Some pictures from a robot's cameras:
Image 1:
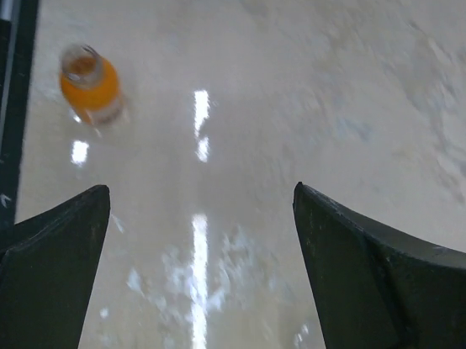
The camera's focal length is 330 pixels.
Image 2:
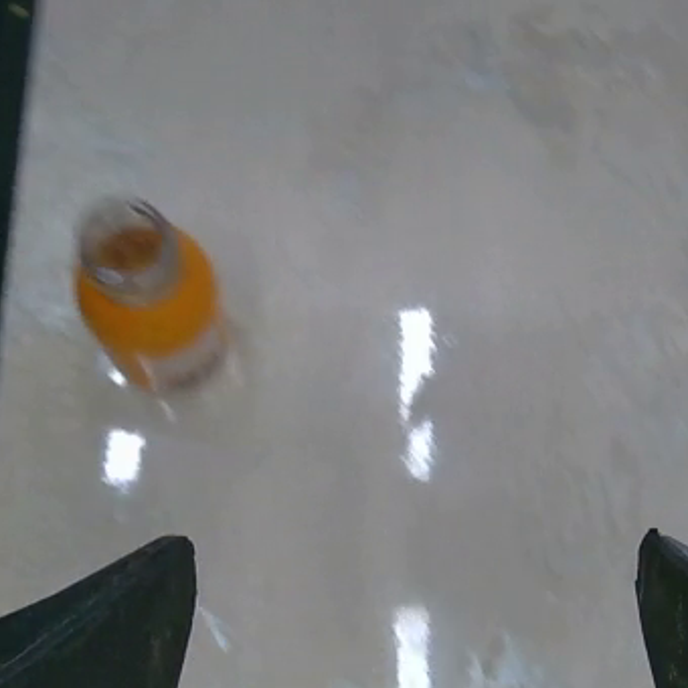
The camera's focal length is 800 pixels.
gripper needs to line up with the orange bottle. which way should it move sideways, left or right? left
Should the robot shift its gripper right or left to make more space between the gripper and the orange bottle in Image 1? right
